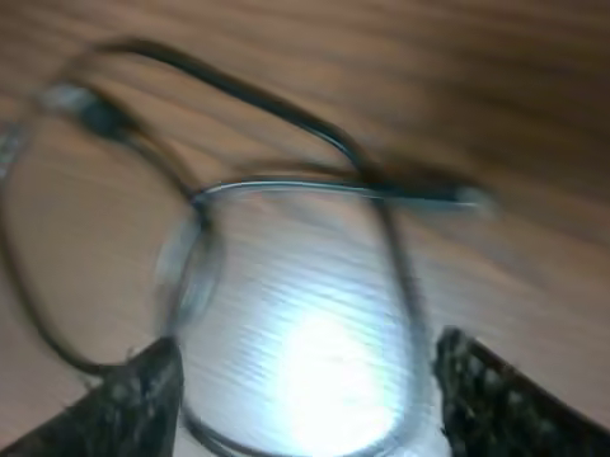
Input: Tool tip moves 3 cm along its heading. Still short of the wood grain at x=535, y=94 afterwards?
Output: Yes
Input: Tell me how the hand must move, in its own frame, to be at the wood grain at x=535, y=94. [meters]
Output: Right: 0.077 m, up: 0.055 m, forward: 0.068 m
